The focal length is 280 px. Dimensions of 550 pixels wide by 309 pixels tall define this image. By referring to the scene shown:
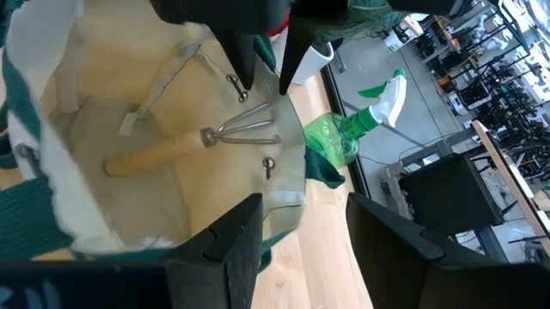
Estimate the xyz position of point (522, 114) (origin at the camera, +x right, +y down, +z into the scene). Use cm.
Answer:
(379.7, -65.4, 427.3)

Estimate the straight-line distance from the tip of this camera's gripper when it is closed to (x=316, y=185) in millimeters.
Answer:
317

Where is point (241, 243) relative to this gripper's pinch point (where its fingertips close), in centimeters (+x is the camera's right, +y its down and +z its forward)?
(-2.0, 0.3, -3.9)

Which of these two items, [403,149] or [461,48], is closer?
[403,149]

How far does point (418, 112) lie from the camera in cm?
413.8

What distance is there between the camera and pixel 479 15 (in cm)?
457.3

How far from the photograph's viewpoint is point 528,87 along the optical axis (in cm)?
422.2

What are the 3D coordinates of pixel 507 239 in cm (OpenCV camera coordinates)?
(178.5, 63.8, 213.6)

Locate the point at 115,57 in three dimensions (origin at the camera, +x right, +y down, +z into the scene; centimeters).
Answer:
(-12.7, -7.8, 21.7)

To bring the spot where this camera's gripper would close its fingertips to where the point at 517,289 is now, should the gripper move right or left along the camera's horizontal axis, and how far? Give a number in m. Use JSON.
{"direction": "right", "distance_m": 0.023}

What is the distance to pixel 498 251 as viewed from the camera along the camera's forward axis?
2.062 m

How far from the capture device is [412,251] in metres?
0.063

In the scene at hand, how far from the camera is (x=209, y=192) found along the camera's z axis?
9.87 inches

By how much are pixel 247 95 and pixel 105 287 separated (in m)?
0.196

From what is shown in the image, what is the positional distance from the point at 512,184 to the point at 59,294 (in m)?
2.646

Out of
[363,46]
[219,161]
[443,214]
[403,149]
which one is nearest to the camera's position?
[219,161]

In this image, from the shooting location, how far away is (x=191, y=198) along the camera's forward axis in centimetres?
26.6

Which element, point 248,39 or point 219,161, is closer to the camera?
point 248,39

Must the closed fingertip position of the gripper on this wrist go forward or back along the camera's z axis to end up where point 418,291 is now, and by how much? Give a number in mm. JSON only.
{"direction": "back", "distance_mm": 48}

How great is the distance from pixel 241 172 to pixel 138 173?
9.8 cm

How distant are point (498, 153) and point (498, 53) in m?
3.410

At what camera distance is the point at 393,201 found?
7.672ft

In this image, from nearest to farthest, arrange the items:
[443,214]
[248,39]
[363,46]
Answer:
[248,39] < [443,214] < [363,46]

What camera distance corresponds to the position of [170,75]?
0.813 feet

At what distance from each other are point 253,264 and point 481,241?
268.2cm

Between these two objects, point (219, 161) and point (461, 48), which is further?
point (461, 48)

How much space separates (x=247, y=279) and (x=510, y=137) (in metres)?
3.114
